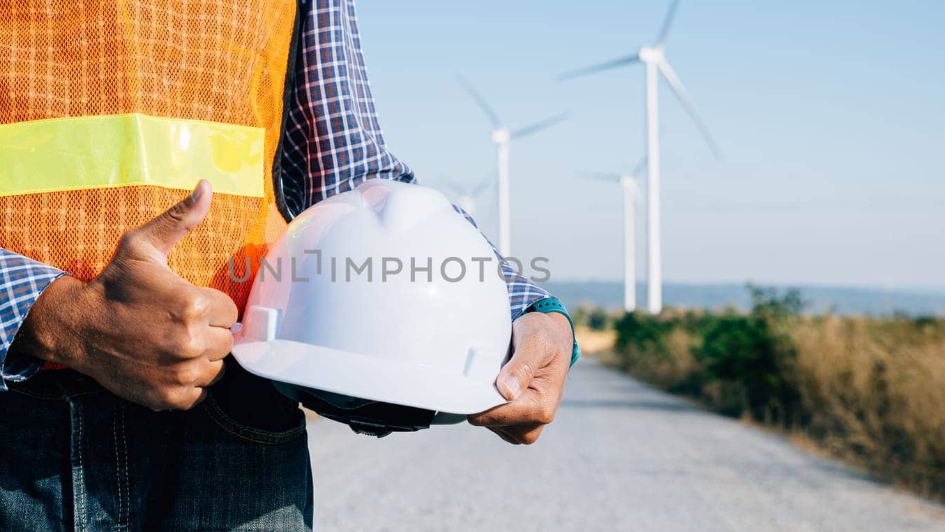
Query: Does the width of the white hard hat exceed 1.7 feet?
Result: Nope
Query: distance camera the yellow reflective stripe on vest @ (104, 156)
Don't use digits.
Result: Five feet
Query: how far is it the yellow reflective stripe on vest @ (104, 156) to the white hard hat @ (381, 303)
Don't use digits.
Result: One foot
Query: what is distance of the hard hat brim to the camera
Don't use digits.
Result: Five feet
